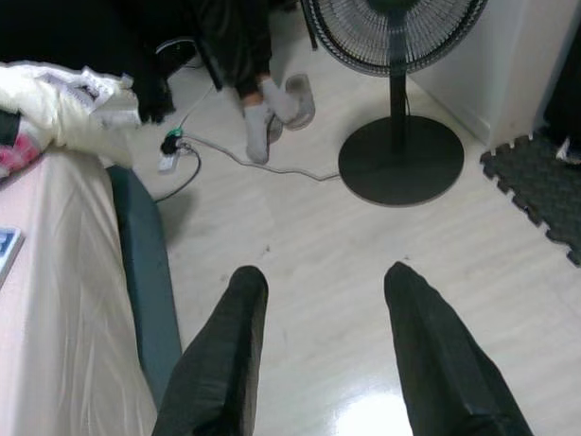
How far is the power strip at (x=171, y=159) from me, looking through this camera (inches)? Number only.
Answer: 49.6
Distance of point (x=27, y=185) from the lens (inches)? Number only.
Answer: 24.1
how far away is point (x=246, y=234) from the camera in this shot
Measure in inches. Number only.
Answer: 40.2
Answer this for the image: point (x=535, y=200) closer to the camera than point (x=10, y=401)?
Answer: nope
